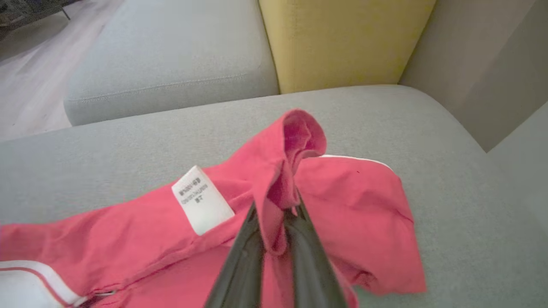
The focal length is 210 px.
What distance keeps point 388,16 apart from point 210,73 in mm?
390

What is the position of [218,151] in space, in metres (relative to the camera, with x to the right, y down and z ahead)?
(-0.083, -0.029, 0.314)

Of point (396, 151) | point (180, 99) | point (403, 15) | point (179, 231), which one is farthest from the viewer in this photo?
point (180, 99)

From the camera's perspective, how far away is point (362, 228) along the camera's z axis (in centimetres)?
20.7

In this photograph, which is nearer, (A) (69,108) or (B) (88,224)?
(B) (88,224)

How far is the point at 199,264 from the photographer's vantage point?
0.647ft

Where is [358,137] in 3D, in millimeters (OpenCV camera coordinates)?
(131, -53, 324)

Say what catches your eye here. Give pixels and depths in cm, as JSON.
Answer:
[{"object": "plain beige wall", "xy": [479, 64], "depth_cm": 35.9}]

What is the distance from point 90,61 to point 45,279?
0.636m

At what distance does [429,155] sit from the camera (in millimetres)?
300

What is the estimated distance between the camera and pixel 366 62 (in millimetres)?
451

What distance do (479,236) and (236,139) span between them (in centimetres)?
33.2

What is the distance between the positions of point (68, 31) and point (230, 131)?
247.5cm

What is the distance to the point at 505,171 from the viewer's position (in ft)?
0.926

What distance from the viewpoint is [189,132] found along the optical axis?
35.0 centimetres

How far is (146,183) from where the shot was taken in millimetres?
291

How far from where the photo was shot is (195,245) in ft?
0.646

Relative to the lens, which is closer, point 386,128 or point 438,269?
point 438,269
